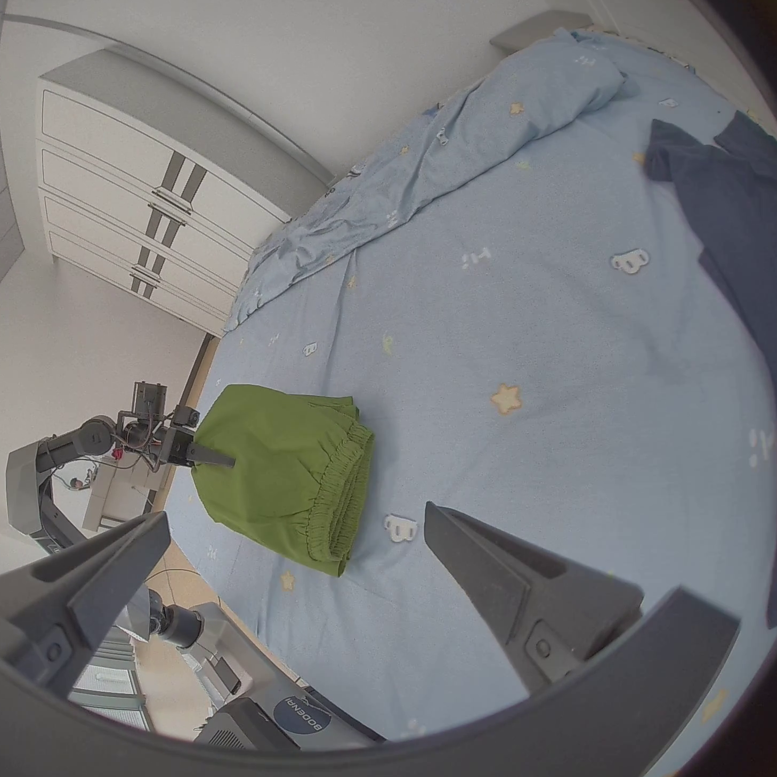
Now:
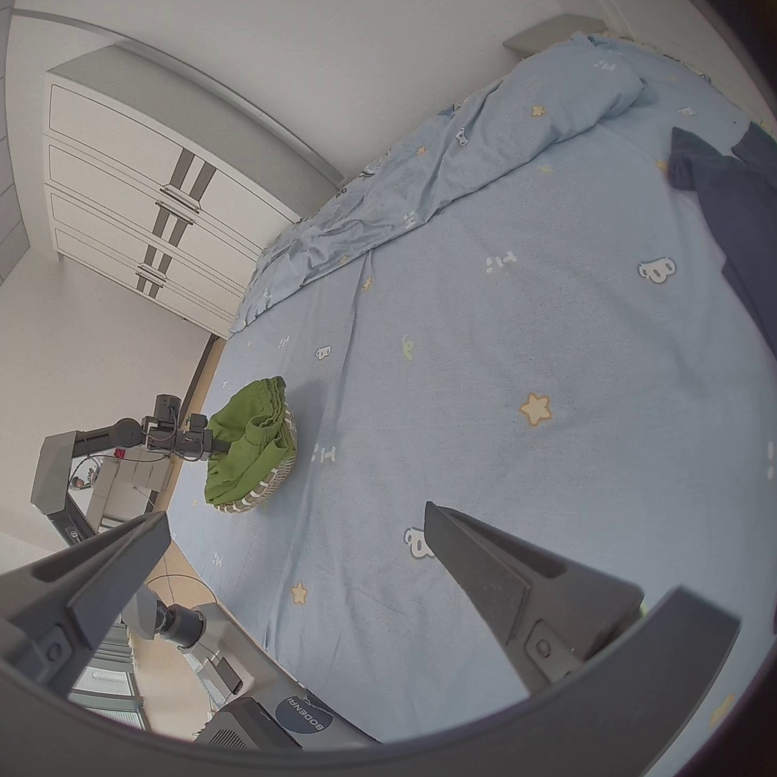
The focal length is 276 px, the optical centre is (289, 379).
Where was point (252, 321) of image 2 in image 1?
[244, 319]
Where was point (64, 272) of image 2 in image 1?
[59, 274]
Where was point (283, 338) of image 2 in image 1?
[273, 336]
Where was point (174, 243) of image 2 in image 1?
[167, 244]
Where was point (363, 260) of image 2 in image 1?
[348, 259]
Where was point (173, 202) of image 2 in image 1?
[165, 204]
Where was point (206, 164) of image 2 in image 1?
[197, 167]
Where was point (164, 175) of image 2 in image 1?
[156, 178]
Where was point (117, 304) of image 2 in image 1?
[112, 305]
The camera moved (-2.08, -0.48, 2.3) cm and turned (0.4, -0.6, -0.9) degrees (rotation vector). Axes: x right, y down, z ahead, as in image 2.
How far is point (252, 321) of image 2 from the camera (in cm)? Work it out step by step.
In image 1: (244, 319)
Lens distortion: small
Without the rotation = (244, 319) rotated by (-0.4, 0.6, 0.9) degrees = (248, 320)
Parallax in x = 248 - 252 = -4 px, too small to triangulate
Depth: about 119.7 cm
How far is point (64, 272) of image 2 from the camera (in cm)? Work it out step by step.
In image 1: (59, 274)
Lens distortion: too large to triangulate
Depth: about 272.4 cm
